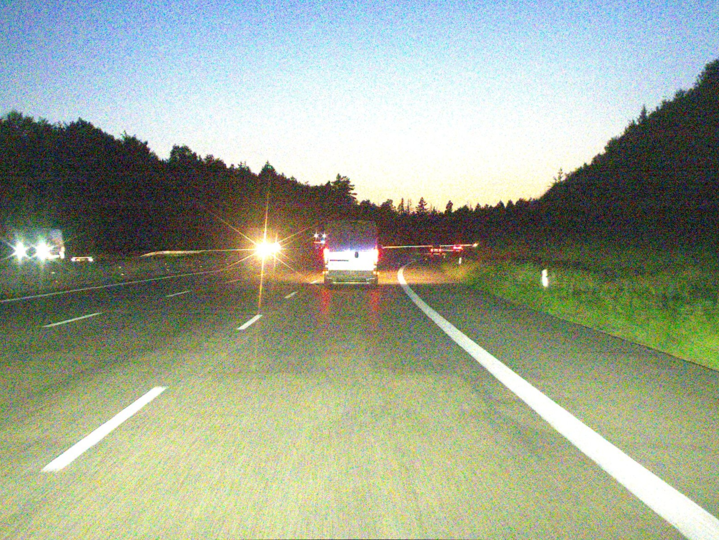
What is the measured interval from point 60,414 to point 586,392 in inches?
231

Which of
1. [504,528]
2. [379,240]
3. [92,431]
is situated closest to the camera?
[504,528]

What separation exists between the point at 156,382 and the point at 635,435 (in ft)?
20.8

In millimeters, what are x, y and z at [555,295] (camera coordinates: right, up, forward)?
(5176, -680, 40674)

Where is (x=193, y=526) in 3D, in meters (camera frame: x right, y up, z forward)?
(-0.93, -1.42, 8.57)

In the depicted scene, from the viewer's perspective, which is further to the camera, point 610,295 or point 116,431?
point 610,295

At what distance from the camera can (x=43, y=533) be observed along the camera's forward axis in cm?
830

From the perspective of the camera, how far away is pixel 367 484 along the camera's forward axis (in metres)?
10.1

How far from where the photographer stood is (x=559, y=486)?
1015 cm

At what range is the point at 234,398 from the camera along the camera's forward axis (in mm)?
15696

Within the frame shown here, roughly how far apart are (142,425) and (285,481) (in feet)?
10.9

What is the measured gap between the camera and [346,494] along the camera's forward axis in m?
9.69

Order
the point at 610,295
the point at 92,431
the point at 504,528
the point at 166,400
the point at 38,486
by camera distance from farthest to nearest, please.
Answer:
the point at 610,295 > the point at 166,400 > the point at 92,431 > the point at 38,486 > the point at 504,528

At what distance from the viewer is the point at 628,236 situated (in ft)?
198

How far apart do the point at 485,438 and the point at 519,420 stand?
4.53 feet

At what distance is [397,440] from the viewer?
1249cm

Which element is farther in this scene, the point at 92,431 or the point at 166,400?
the point at 166,400

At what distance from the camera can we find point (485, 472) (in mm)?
10720

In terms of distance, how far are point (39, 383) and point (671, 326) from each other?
479 inches

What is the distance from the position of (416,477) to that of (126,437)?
3060mm

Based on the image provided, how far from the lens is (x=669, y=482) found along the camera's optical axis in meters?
10.4

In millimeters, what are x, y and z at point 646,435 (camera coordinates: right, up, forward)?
(2434, -1390, 13055)
